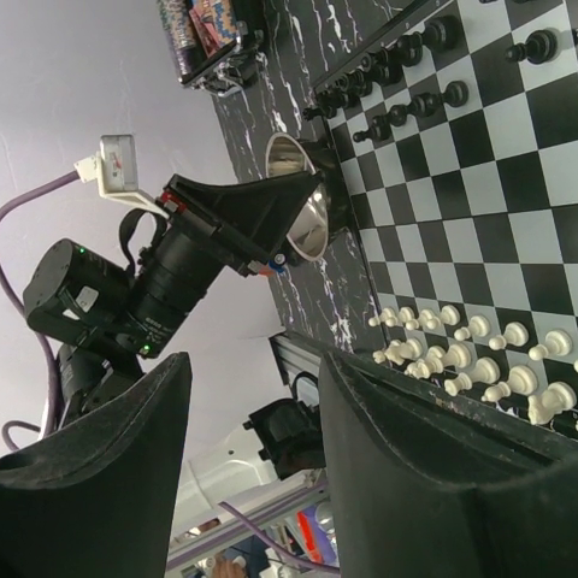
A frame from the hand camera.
Query: If a right-to-left scan line sweeps across the photo, does it pass the gripper after or before the black pawn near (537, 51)?
Result: after
Query: In a left-to-right mirrored copy of this picture, which half holds the black pawn: right or left?
Result: left
